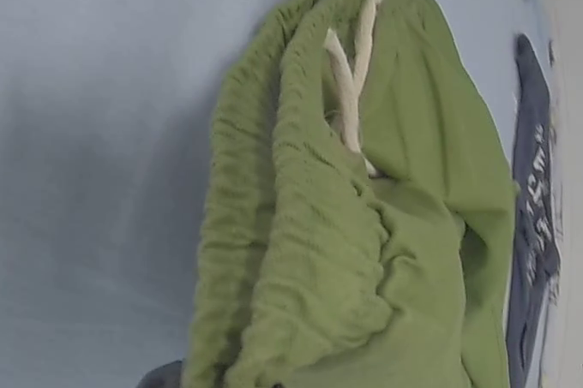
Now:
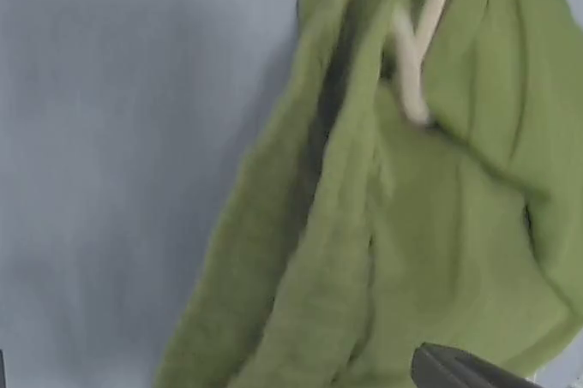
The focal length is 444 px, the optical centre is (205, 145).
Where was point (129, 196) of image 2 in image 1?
out of view
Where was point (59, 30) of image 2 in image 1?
out of view
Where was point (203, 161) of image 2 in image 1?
out of view
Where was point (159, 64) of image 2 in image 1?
[32, 306]
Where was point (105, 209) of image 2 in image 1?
out of view
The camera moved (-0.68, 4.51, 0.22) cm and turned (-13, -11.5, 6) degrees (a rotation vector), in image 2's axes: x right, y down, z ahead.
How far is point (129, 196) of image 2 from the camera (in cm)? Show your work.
Same point in image 1: out of view, so can't triangulate
Estimated depth: about 12.8 cm
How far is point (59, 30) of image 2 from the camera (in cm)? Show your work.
Same point in image 1: out of view, so can't triangulate
Estimated depth: about 11.5 cm
